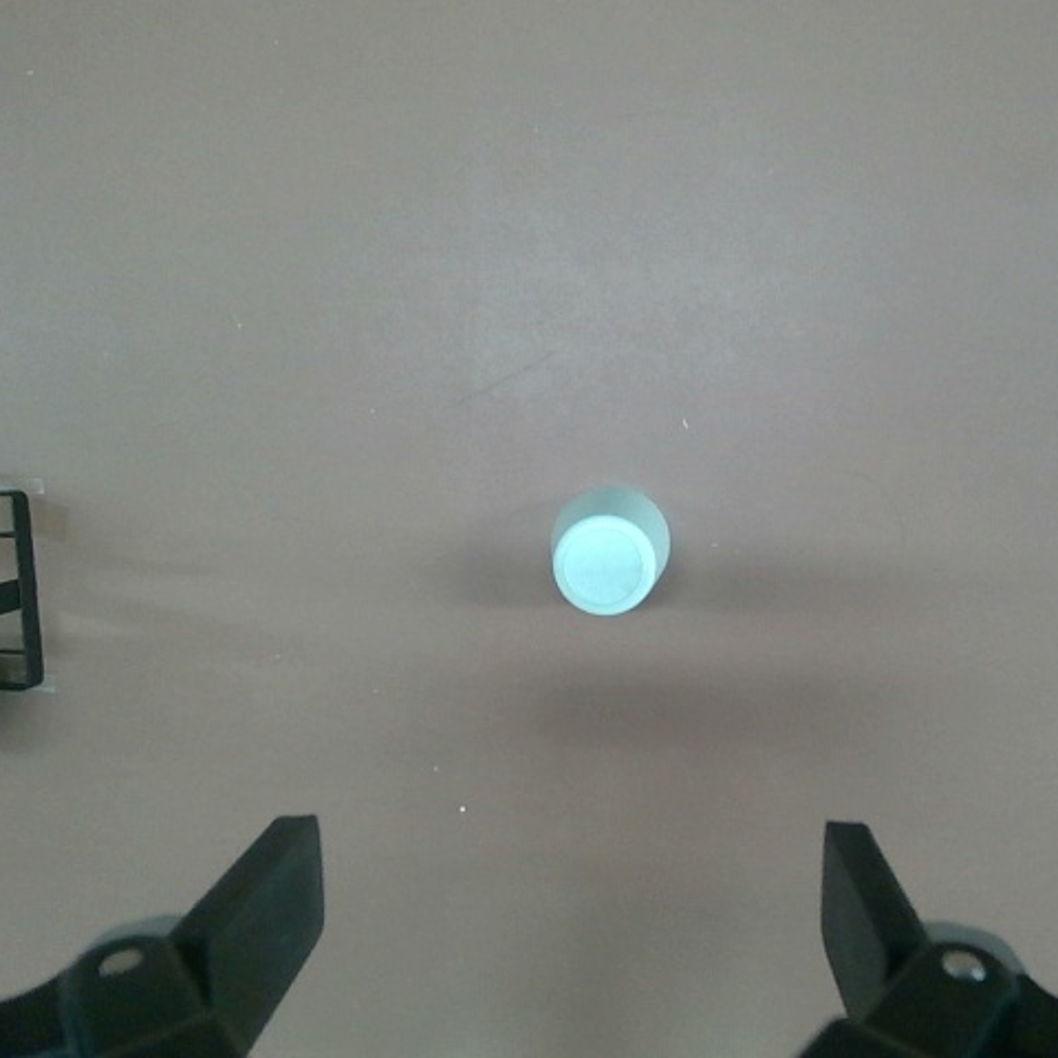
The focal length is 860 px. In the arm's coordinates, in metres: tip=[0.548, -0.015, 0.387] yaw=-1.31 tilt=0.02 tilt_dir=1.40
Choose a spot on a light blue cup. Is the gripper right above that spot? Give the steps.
Light blue cup: pixel (611, 545)
Where the gripper would land: (624, 581)
Offset right in the image ≈ -0.006 m
Offset up in the image ≈ 0.020 m
Image right, in the arm's axes = (cos(yaw), sin(yaw)) = (cos(-1.31), sin(-1.31)) = (0.258, -0.966)
Image up, in the arm's axes = (-sin(yaw), cos(yaw)) = (0.966, 0.258)
Move = offset right * image right + offset up * image up = -0.006 * (0.258, -0.966) + 0.020 * (0.966, 0.258) = (0.018, 0.011) m
Goal = tip + move = (0.548, -0.015) + (0.018, 0.011) = (0.566, -0.004) m
Length of the move = sqrt(0.018^2 + 0.011^2) = 0.021 m
Lined up (within 0.02 m)? 0.021 >= 0.02, so no
